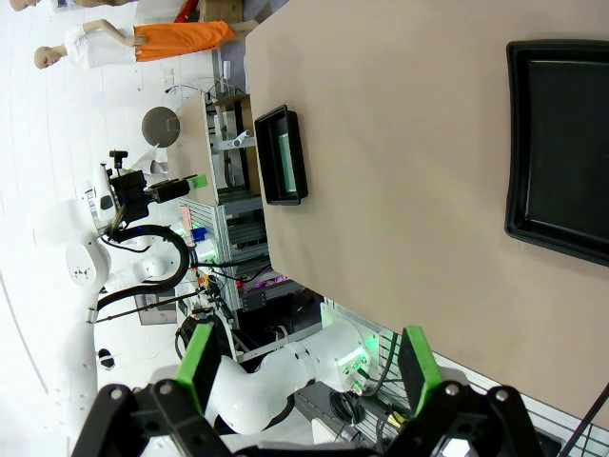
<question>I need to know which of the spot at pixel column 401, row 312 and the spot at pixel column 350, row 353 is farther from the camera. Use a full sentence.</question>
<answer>From the camera's viewpoint, the farther of the spot at pixel column 401, row 312 and the spot at pixel column 350, row 353 is the spot at pixel column 350, row 353.</answer>
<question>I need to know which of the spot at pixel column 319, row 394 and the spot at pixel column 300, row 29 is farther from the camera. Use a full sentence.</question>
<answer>From the camera's viewpoint, the farther of the spot at pixel column 319, row 394 and the spot at pixel column 300, row 29 is the spot at pixel column 319, row 394.</answer>
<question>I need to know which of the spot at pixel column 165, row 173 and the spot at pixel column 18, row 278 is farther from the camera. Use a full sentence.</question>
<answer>From the camera's viewpoint, the farther of the spot at pixel column 165, row 173 and the spot at pixel column 18, row 278 is the spot at pixel column 18, row 278.</answer>
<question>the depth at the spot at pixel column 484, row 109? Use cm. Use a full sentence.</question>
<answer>The spot at pixel column 484, row 109 is at a depth of 31.2 cm.</answer>
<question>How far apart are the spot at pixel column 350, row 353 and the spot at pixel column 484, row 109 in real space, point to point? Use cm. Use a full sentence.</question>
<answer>Going straight from the spot at pixel column 350, row 353 to the spot at pixel column 484, row 109 covers 65.0 cm.</answer>
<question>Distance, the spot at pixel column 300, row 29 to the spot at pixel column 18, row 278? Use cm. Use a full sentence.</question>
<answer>The vector from the spot at pixel column 300, row 29 to the spot at pixel column 18, row 278 has a length of 328.1 cm.</answer>
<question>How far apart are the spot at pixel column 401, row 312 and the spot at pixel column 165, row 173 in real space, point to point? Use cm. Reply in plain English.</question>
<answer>Straight-line distance, the spot at pixel column 401, row 312 to the spot at pixel column 165, row 173: 165.9 cm.</answer>
